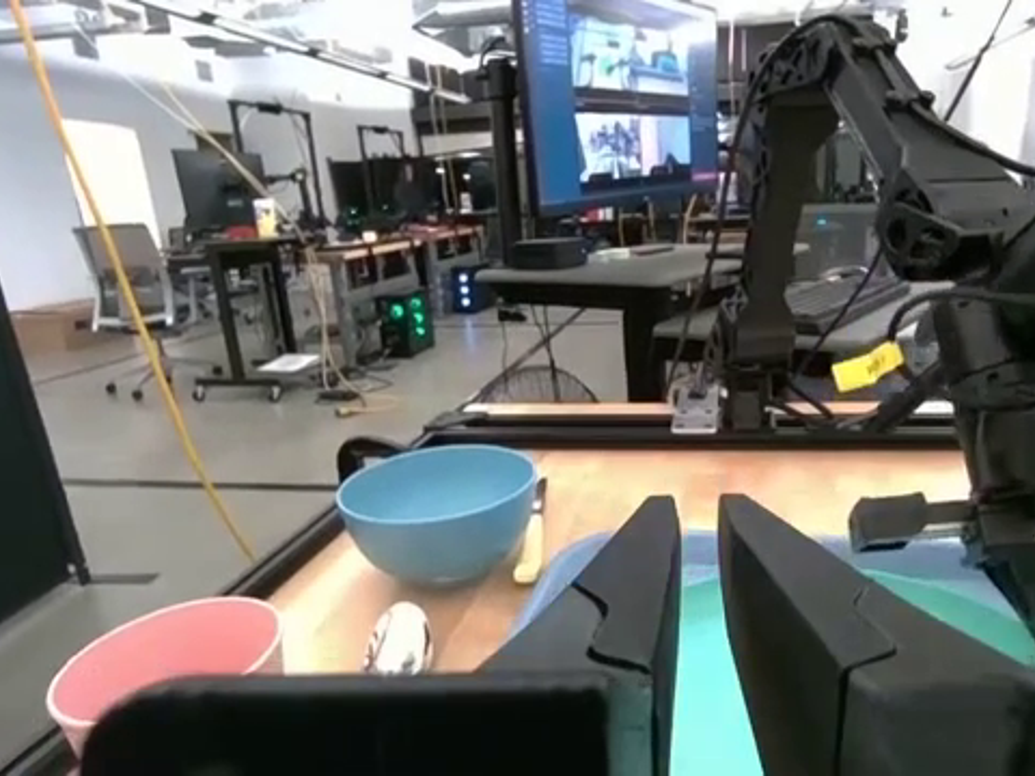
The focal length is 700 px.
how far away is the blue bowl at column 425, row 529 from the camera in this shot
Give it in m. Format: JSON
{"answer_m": 0.478}
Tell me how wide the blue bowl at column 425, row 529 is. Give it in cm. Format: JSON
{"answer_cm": 12.7}
